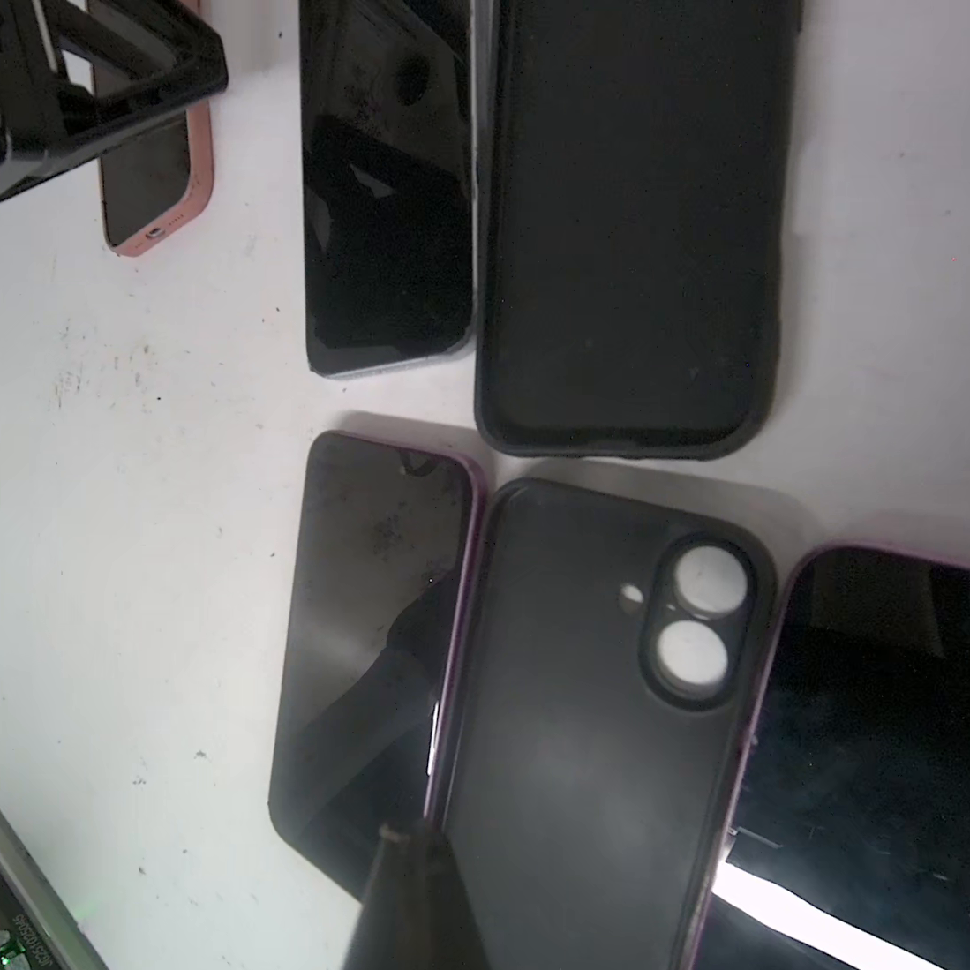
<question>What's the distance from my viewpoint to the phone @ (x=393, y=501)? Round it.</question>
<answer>approximately 19 cm</answer>
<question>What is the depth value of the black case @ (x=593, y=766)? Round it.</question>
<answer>approximately 16 cm</answer>
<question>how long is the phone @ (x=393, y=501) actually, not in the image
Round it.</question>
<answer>approximately 15 cm</answer>
